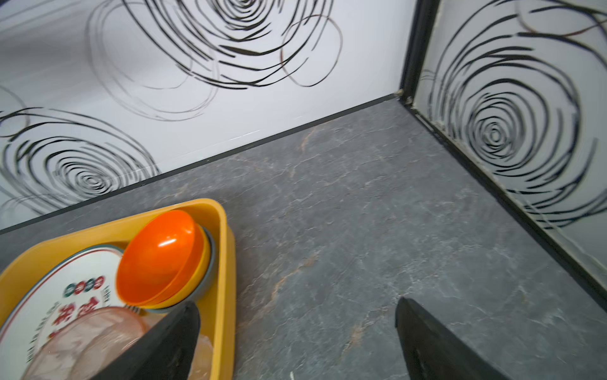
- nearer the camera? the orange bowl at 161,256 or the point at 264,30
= orange bowl at 161,256
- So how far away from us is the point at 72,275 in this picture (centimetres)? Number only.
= 33.5
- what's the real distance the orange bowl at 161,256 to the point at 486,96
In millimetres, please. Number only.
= 545
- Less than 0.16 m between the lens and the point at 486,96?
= nope
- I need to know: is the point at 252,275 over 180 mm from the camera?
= yep
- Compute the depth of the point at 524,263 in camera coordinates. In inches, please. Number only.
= 10.2
